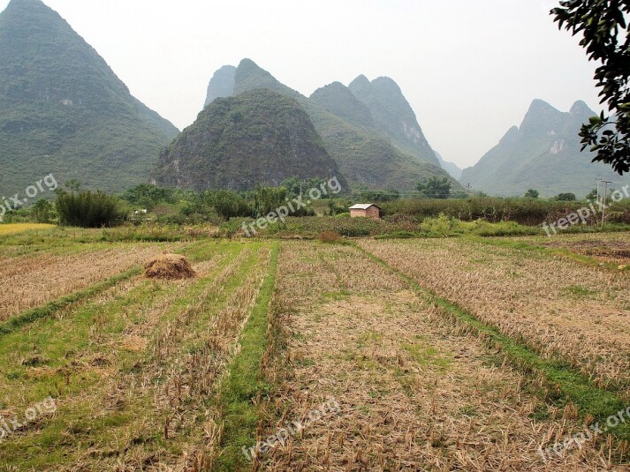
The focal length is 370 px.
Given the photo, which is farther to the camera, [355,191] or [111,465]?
[355,191]

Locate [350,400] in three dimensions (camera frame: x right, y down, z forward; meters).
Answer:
(0.40, 1.84, 4.16)

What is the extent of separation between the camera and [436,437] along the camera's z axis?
11.5ft

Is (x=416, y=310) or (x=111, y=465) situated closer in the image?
(x=111, y=465)

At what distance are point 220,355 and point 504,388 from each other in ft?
11.8

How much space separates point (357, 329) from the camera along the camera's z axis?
6.49 m

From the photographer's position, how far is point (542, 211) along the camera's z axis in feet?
102

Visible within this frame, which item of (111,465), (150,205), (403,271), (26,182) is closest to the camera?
(111,465)

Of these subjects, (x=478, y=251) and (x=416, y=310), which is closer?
(x=416, y=310)

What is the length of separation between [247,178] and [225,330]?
7430 cm

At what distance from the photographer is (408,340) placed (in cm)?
602

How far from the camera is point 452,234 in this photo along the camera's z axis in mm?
22600

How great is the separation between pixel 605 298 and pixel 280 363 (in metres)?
7.88

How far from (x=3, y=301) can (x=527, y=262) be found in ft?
48.7

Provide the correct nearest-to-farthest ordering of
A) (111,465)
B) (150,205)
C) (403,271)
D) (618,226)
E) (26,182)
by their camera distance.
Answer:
(111,465), (403,271), (618,226), (150,205), (26,182)

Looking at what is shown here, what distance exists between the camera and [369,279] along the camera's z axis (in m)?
10.5

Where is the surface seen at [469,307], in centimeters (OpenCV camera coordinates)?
(309, 143, 745)

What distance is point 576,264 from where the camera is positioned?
12683mm

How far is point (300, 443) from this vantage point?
3.41m

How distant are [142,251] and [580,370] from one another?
1463 centimetres

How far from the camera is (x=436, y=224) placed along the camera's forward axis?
24629mm

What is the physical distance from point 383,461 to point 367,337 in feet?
9.71

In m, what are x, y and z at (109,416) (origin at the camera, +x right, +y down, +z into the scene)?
(-2.04, 1.79, 3.66)
